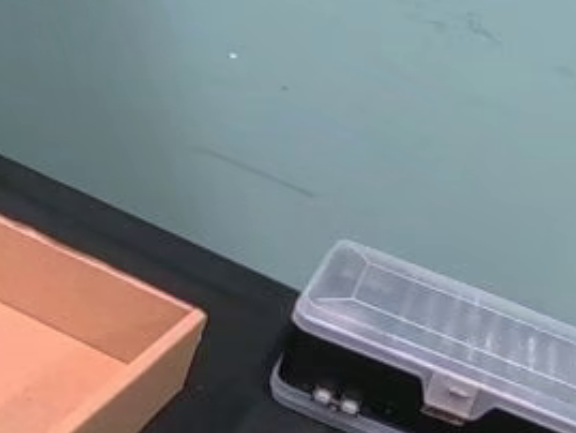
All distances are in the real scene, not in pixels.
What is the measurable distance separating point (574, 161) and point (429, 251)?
143mm

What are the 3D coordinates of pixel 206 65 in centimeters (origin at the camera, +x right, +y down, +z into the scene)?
(-7.1, -13.1, 76.0)

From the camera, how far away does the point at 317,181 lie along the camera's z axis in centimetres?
75.3

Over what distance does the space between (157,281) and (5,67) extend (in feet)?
1.580

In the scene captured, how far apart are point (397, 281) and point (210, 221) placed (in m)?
0.415

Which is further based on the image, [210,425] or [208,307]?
[208,307]

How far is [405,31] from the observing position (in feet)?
2.260

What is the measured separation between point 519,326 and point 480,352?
0.140 ft

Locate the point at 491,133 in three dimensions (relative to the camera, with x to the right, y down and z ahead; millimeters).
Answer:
(164, -65, 686)

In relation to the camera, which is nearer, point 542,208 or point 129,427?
point 129,427

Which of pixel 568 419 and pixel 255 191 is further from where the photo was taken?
pixel 255 191

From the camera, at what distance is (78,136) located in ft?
2.730

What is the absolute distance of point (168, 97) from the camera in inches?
30.85

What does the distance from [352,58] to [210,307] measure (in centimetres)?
34.1

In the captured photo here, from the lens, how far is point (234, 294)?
45.3 cm

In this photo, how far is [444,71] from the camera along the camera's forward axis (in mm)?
687

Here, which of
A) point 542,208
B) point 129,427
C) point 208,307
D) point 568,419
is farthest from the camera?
point 542,208

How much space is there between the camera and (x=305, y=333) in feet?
1.187

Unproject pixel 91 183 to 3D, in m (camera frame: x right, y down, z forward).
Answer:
(-0.193, -0.031, 0.843)

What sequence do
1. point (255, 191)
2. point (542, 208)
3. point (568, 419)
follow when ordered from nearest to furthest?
point (568, 419), point (542, 208), point (255, 191)

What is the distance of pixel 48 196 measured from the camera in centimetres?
48.9

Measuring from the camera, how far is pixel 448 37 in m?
0.678

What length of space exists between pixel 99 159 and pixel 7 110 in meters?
0.110
